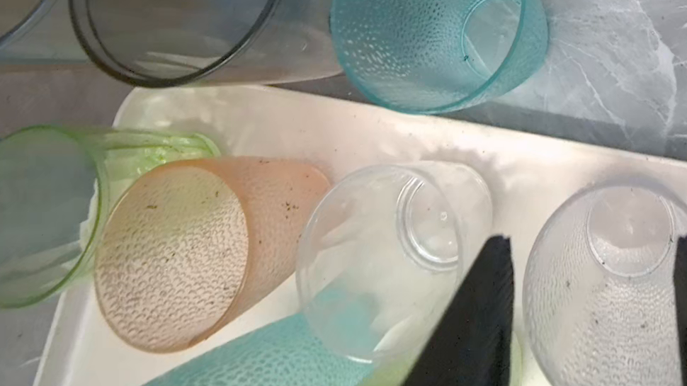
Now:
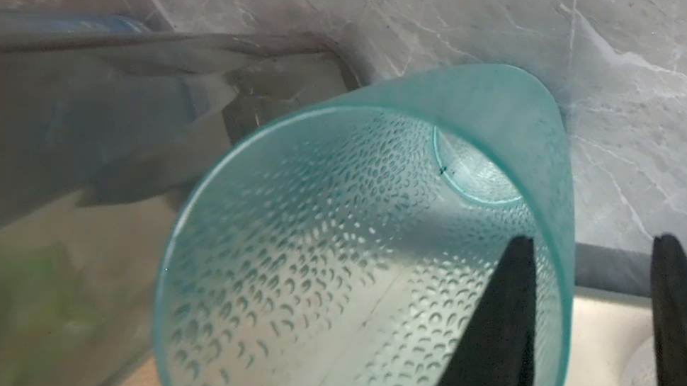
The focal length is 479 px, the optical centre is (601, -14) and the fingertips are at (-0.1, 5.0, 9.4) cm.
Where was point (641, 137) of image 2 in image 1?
[600, 39]
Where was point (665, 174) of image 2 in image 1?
[617, 65]
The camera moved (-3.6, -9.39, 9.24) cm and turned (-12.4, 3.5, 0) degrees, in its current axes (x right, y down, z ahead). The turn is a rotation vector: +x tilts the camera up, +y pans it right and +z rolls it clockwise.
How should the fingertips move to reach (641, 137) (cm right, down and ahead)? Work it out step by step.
Same point in image 1: (600, 39)
Lens distortion: small
With the camera's turn undone = (600, 39) rotated by (12.4, -3.5, 0) degrees = (571, -65)
Disparity in y = -65 − 137 = -202 px
Pixels from centre = -65 − (-14) = -51 px
Depth = (focal length × move down − pixels from centre × move ahead) ÷ disparity = (479 × (-9.39) − (-51) × 9.24) ÷ (-202) = (-4497.81 − (-471.24)) ÷ (-202) = -4026.57 ÷ (-202) = 19.9 cm
Right of the camera ≈ 1.7 cm
Down from the camera ≈ 5.9 cm
Offset = (right, down, depth) − fingertips = (1.7, 5.9, 19.9) − (-0.1, 5.0, 9.4) = (1.8, 0.9, 10.5) cm
Between the fingers? no
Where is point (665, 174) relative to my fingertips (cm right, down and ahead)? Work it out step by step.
Same point in image 1: (617, 65)
Lens distortion: small
With the camera's turn undone = (617, 65) rotated by (12.4, -3.5, 0) degrees = (588, -39)
Disparity in y = -39 − 174 = -213 px
Pixels from centre = -39 − (-14) = -25 px
Depth = (focal length × move down − pixels from centre × move ahead) ÷ disparity = (479 × (-9.39) − (-25) × 9.24) ÷ (-213) = (-4497.81 − (-231)) ÷ (-213) = -4266.81 ÷ (-213) = 20.0 cm
Right of the camera ≈ 2.7 cm
Down from the camera ≈ 7.4 cm
Offset = (right, down, depth) − fingertips = (2.7, 7.4, 20.0) − (-0.1, 5.0, 9.4) = (2.8, 2.4, 10.6) cm
Between the fingers? no
